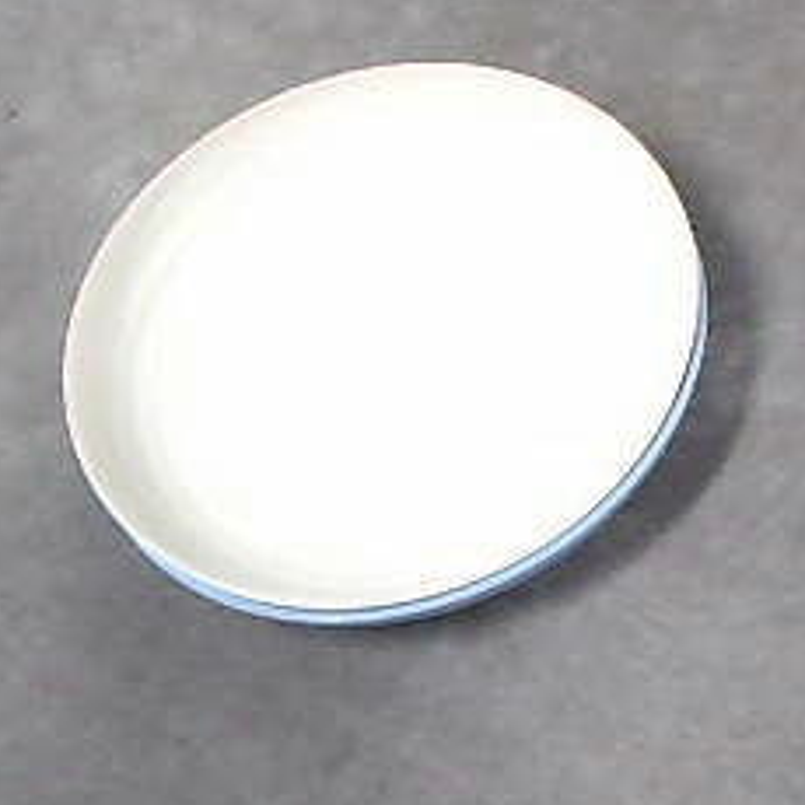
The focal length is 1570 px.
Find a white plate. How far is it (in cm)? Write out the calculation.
Location: (386, 334)
Edges: (95, 489), (677, 198)
Span in the image = √((677 - 95)² + (489 - 198)²) = 651 px
Actual span ≈ 19.9 cm
Distance from the camera = focal length × actual span / span in the image = 1570 × 19.9 / 651 = 48.0 cm
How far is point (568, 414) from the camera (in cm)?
47.7
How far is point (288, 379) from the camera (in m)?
0.51
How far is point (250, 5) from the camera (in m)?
0.63
